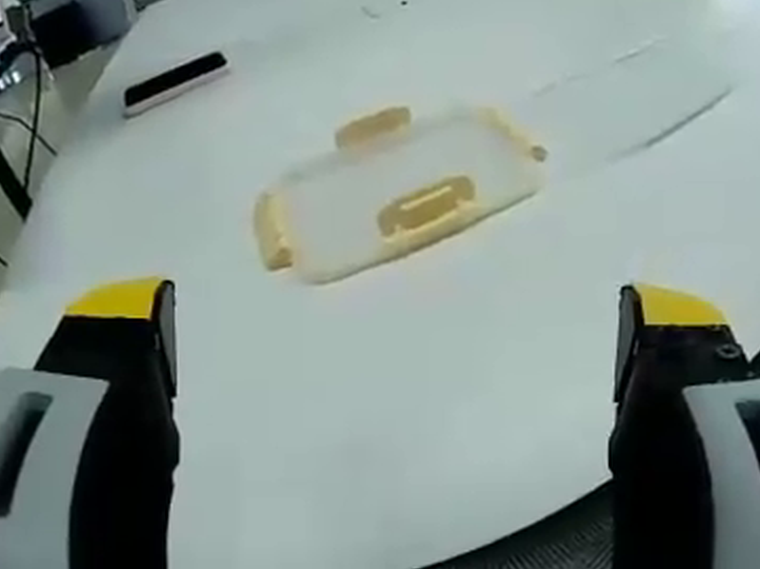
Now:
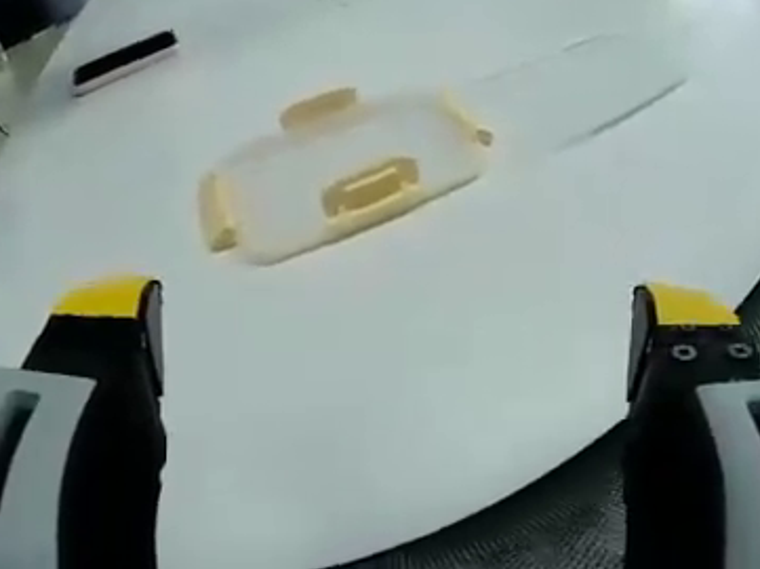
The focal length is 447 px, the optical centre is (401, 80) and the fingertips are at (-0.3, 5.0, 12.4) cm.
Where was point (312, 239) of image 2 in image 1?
[369, 258]
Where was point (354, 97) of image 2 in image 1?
[407, 116]
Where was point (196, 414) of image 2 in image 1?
[239, 429]
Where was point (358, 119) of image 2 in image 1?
[412, 137]
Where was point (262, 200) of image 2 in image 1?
[317, 220]
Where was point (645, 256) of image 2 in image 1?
[692, 267]
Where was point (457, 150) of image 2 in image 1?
[512, 167]
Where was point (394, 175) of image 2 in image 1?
[450, 194]
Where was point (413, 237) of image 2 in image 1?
[471, 254]
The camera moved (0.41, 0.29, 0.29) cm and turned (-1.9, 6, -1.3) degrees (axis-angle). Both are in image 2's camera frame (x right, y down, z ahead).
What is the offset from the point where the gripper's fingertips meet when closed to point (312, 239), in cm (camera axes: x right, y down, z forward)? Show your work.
In image 1: (369, 258)
Lens distortion: small
Corrected for the turn = (369, 258) rotated by (1.9, -6, 1.3) degrees = (318, 242)
Shift in x = 318 - 312 = 6 px, too small to triangulate
Depth ≈ 25.1 cm
Right of the camera ≈ -5.3 cm
Down from the camera ≈ 9.4 cm
From the fingertips = (right, down, depth) - fingertips = (-5.3, 9.4, 25.1) - (-0.3, 5.0, 12.4) = (-5.0, 4.4, 12.7) cm
Between the fingers? no
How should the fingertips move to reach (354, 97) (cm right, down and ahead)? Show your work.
In image 1: (407, 116)
Lens distortion: small
Corrected for the turn = (407, 116) rotated by (1.9, -6, 1.3) degrees = (359, 101)
Shift in x = 359 - 354 = 5 px, too small to triangulate
Depth ≈ 33.8 cm
Right of the camera = (x - centre x) · depth / focal length = (354 - 401) · 33.8 / 447 = -3.6 cm
Down from the camera = (y - centre y) · depth / focal length = (97 - 80) · 33.8 / 447 = 1.3 cm
From the fingertips = (right, down, depth) - fingertips = (-3.6, 1.3, 33.8) - (-0.3, 5.0, 12.4) = (-3.3, -3.7, 21.4) cm
Between the fingers? no
